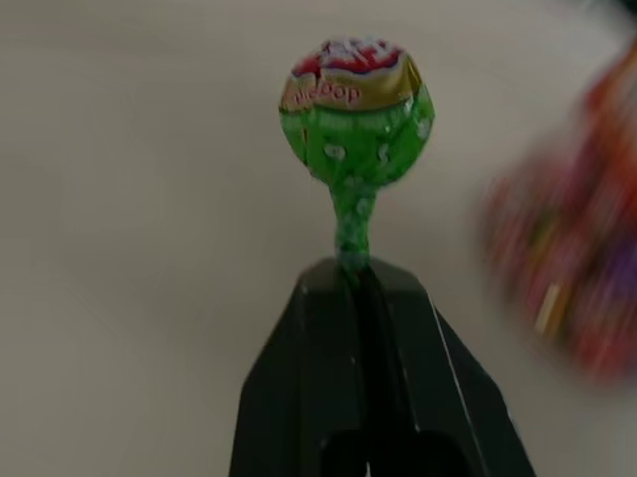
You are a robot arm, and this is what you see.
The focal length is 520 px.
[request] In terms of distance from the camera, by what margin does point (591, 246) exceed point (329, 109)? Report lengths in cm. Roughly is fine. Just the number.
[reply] 13
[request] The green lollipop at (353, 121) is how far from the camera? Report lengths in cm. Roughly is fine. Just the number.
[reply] 9
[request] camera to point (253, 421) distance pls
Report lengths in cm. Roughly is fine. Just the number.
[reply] 6
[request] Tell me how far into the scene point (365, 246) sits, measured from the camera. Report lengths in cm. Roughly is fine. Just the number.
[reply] 11
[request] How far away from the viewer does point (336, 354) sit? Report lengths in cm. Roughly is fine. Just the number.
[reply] 6
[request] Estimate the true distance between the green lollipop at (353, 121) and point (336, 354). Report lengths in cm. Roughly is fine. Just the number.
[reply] 5
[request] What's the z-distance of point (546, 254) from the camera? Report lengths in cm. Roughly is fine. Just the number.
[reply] 24
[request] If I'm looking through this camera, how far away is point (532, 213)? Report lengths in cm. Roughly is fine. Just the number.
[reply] 24
